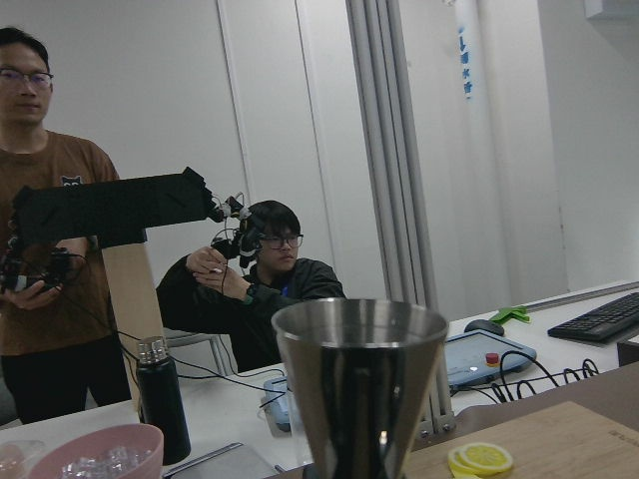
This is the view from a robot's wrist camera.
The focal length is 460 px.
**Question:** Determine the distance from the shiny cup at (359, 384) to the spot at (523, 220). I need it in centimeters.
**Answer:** around 253.6 centimeters

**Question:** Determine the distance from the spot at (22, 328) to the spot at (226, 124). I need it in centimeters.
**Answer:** around 153.9 centimeters

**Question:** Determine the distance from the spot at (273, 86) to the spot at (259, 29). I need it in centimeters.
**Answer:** around 31.5 centimeters

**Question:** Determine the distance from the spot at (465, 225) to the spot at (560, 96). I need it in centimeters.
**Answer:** around 89.7 centimeters

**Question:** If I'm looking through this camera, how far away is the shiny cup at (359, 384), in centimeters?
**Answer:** around 19.5 centimeters

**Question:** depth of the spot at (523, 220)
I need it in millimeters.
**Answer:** around 2486 millimeters

